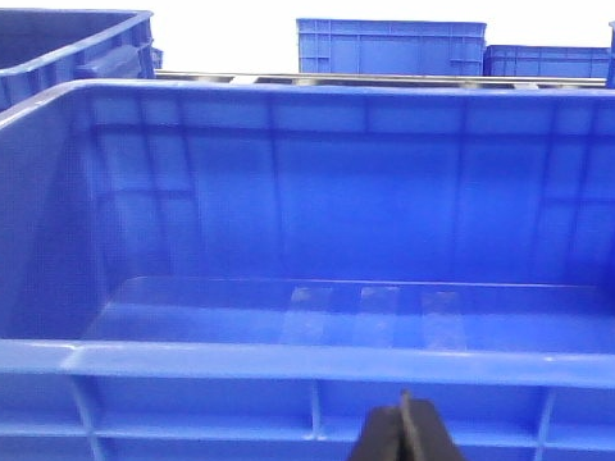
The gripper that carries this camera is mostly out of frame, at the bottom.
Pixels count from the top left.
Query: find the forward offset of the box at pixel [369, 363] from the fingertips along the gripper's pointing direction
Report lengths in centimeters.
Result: 6.4 cm
